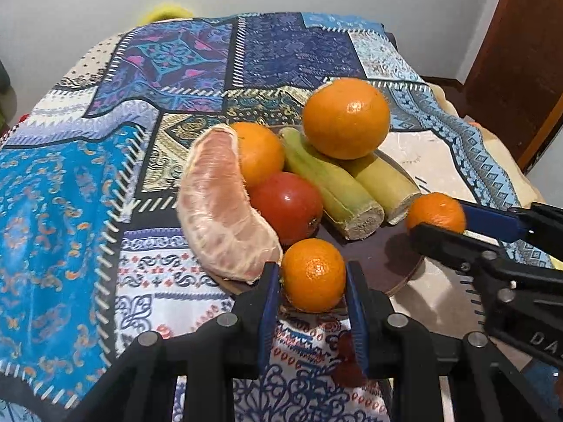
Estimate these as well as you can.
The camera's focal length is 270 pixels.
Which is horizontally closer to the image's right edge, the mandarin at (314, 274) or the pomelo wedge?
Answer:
the mandarin
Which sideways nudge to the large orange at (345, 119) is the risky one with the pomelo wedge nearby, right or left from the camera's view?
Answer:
left
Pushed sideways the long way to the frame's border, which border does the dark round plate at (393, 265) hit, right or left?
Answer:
left
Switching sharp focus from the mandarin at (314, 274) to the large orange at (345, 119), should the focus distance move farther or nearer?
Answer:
farther
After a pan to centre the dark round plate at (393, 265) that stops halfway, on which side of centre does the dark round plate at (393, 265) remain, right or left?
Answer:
right
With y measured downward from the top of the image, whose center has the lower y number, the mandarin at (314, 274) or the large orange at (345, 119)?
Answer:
the large orange
